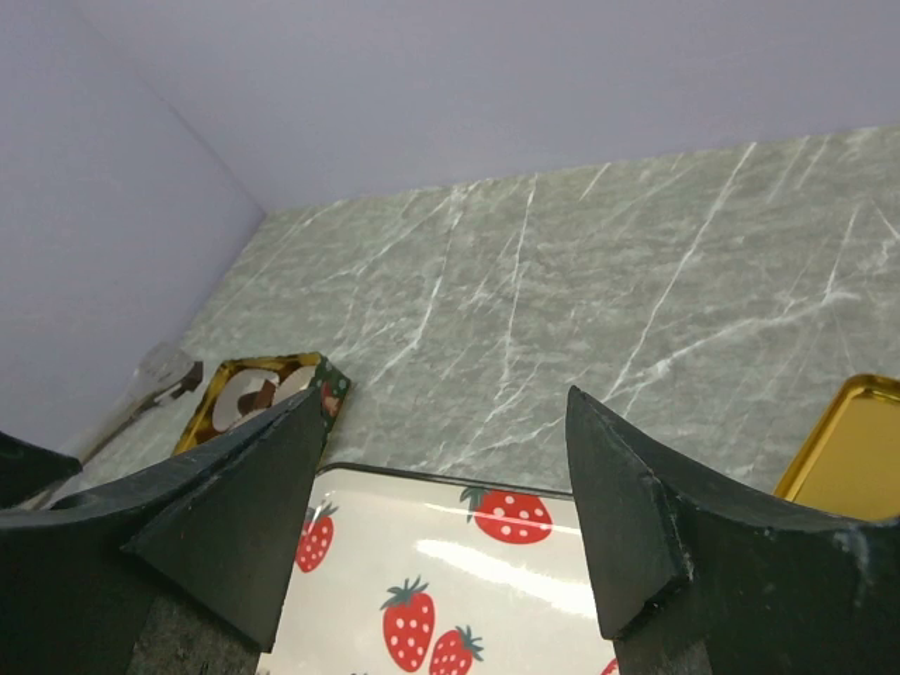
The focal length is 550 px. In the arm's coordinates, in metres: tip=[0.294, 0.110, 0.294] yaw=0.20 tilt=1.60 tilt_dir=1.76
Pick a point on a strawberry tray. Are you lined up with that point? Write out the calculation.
Strawberry tray: pixel (423, 575)
Where the gripper would land, going straight down: (668, 636)
Error right in the picture ~ -0.174 m
Error up in the picture ~ 0.061 m
Picture right, in the arm's axes = (cos(yaw), sin(yaw)) = (cos(0.20), sin(0.20)) = (0.980, 0.199)
Picture up, in the arm's axes = (-sin(yaw), cos(yaw)) = (-0.199, 0.980)
Move = error right * picture right + error up * picture up = -0.174 * (0.980, 0.199) + 0.061 * (-0.199, 0.980) = (-0.183, 0.025) m
Target = tip + move = (0.294, 0.110) + (-0.183, 0.025) = (0.111, 0.135) m
Distance to move = sqrt((-0.183)**2 + 0.025**2) = 0.185 m
Lined up (within 0.02 m)? 0.185 >= 0.02, so no
